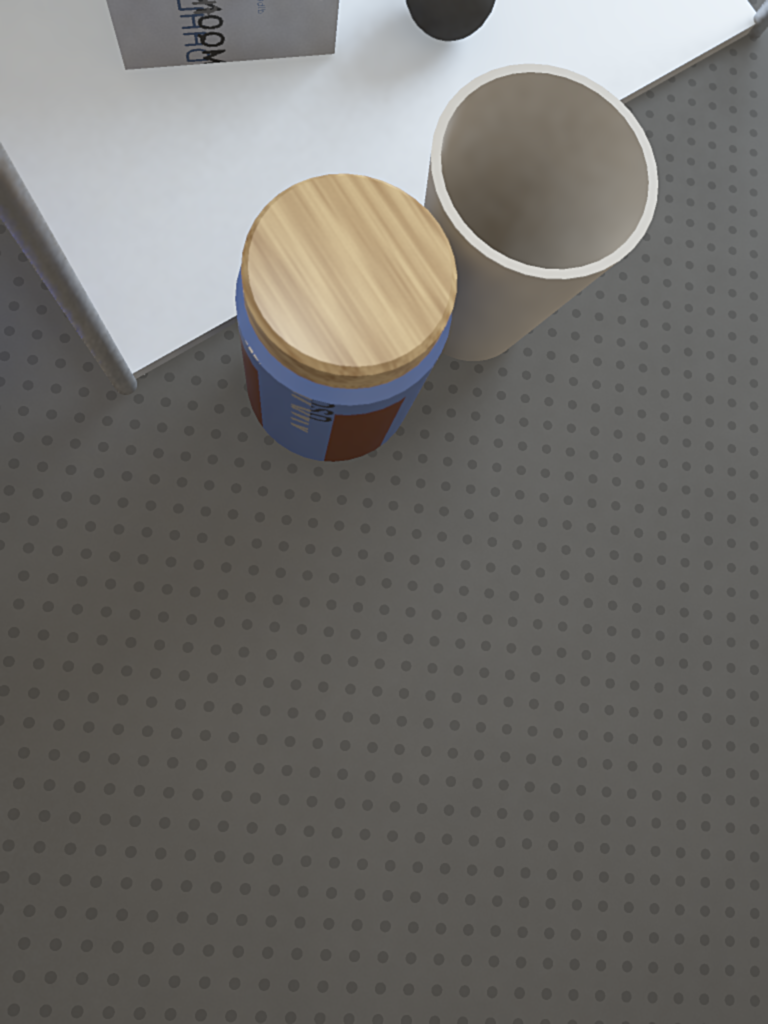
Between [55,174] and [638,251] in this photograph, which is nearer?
[55,174]

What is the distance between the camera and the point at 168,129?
12.04 inches

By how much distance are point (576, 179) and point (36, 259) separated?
180mm

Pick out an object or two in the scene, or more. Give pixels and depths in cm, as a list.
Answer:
- jar (341, 312): 20.4 cm

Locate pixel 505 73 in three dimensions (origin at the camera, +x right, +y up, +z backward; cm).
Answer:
(3.7, 13.5, -22.8)

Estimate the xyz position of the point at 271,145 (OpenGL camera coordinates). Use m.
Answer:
(-0.047, 0.154, -0.311)

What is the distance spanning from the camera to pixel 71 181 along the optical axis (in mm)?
296

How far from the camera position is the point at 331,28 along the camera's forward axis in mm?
307

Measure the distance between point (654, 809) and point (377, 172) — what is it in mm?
285

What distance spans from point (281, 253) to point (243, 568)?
12.7 centimetres

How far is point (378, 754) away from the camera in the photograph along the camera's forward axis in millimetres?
282

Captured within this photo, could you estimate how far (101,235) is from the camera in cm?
29.4

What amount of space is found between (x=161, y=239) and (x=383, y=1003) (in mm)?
302

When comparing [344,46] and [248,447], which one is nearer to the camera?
[248,447]

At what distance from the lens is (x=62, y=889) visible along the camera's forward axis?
0.260m

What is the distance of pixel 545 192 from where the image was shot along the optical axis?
0.274 metres

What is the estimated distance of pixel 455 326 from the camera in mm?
279
